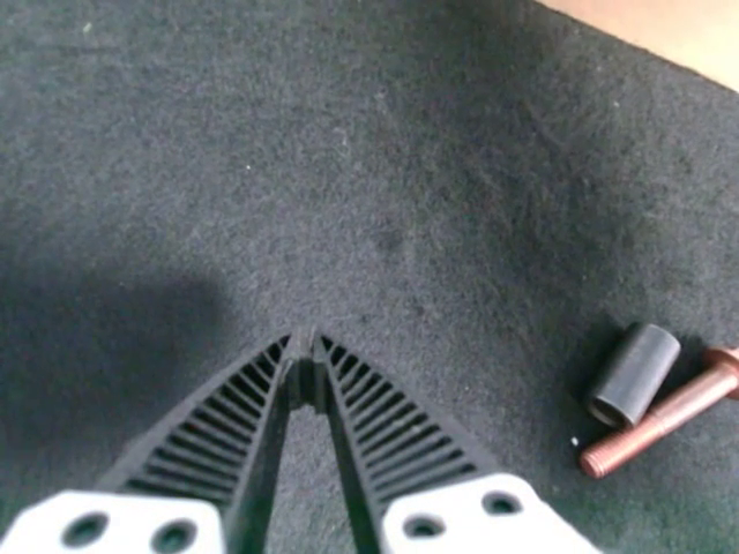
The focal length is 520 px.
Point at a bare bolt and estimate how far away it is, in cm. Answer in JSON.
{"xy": [658, 413], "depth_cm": 16.8}
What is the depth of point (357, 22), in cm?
17.6
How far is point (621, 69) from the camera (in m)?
0.202
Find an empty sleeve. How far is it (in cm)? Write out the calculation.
Pixel: (632, 376)
Endpoints: (604, 423), (661, 328)
Apparent span = sqrt((661 - 604)^2 + (423 - 328)^2) = 111 px
True span ≈ 3.6 cm
Distance from the camera = focal length * true span / apparent span = 520 * 3.6 / 111 = 16.9 cm
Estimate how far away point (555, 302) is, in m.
0.173
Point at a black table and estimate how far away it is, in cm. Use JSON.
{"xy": [231, 139], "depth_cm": 15.7}
